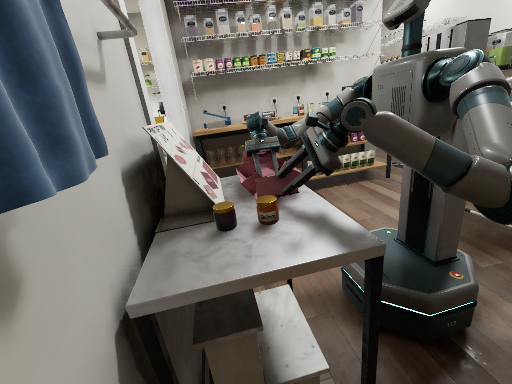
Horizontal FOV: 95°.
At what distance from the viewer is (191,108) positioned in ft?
9.309

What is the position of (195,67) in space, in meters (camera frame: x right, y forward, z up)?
(-0.638, 2.485, 1.313)

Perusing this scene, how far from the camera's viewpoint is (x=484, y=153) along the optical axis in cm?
51.7

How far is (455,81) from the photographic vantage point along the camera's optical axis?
66.0 cm

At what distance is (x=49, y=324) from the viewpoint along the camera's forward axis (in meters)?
0.253

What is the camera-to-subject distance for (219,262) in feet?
1.507

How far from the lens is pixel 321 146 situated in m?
0.568

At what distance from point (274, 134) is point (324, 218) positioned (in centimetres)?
60.3

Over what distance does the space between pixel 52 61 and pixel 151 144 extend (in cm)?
68.7

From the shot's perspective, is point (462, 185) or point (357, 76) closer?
point (462, 185)

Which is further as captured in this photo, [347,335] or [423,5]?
[347,335]

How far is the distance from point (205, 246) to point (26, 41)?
0.430 meters

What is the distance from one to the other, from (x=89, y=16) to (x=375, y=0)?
3.569 m

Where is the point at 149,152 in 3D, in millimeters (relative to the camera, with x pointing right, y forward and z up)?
(-353, 781, 131)

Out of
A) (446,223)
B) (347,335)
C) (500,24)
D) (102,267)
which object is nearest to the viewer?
(102,267)

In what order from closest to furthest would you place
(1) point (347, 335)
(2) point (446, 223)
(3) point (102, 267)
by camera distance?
(3) point (102, 267) → (2) point (446, 223) → (1) point (347, 335)

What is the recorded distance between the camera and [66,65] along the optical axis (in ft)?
0.718

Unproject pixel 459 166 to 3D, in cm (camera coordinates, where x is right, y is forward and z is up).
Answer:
(38.5, 44.6, 4.8)

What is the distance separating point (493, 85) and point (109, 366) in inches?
39.46

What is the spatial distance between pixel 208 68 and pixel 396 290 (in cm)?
254.5

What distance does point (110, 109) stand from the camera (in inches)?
20.69

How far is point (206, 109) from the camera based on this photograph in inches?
113.14

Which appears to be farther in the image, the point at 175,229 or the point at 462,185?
the point at 175,229
